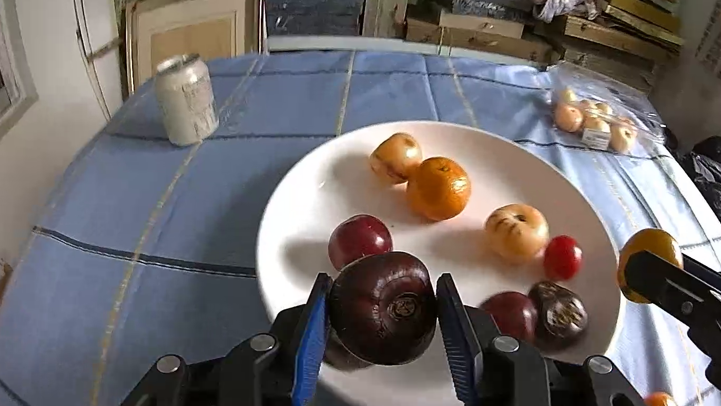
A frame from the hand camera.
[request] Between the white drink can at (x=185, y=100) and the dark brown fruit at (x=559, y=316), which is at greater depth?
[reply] the white drink can
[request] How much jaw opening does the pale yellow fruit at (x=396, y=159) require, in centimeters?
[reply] around 4.0 cm
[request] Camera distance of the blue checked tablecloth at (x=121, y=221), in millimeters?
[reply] around 220 mm
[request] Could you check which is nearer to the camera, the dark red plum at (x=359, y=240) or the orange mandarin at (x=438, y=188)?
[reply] the dark red plum
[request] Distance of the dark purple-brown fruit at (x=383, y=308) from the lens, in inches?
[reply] around 4.1 in
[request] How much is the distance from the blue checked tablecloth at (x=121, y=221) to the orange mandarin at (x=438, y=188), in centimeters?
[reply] around 27.6 cm
